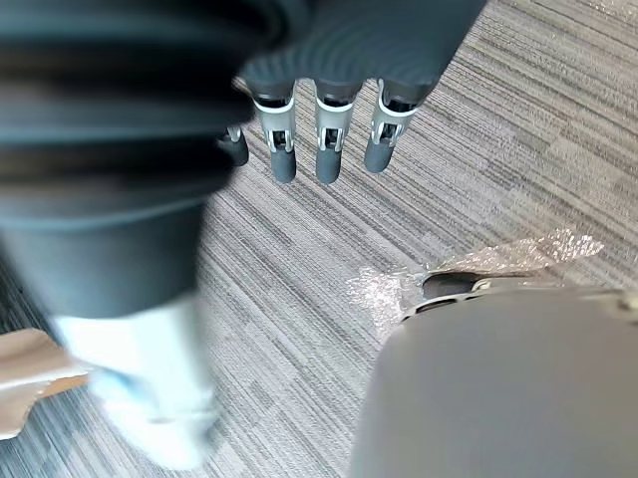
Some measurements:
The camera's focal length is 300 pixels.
| excess range of the point at column 62, row 405 relative to the point at column 368, row 235 | 229mm. |
